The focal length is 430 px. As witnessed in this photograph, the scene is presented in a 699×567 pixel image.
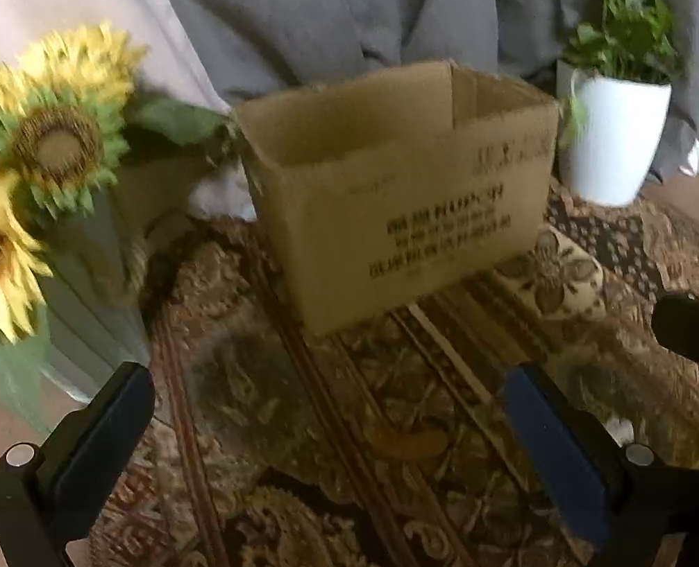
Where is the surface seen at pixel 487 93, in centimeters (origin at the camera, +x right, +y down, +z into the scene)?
(13.2, -17.6, 35.6)

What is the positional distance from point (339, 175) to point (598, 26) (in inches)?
18.48

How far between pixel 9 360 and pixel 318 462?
19.1cm

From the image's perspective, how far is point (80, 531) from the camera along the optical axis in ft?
0.209

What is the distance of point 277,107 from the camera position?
0.340 meters

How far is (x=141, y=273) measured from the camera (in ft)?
0.940

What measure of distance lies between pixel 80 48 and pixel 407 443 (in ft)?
1.092

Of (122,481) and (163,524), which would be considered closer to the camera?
(163,524)

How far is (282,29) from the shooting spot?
325 mm

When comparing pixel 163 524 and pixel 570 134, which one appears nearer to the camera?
pixel 163 524

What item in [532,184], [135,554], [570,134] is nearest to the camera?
[135,554]

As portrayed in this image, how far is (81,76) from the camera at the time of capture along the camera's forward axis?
0.200m

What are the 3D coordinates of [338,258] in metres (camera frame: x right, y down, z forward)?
(-0.007, -0.017, 0.284)

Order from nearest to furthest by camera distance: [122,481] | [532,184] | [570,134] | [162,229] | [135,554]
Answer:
[135,554], [122,481], [532,184], [570,134], [162,229]

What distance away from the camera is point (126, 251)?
27.2 cm

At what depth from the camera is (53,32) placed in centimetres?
23.9

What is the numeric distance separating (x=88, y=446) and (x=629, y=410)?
0.312 m

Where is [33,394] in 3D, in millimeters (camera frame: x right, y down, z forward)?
(-154, 60, 163)

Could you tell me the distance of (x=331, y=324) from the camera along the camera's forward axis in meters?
0.326

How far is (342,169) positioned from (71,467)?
209mm

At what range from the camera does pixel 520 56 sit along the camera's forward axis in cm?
47.7

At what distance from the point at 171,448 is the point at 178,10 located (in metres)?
0.399

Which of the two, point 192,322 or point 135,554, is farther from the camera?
point 192,322
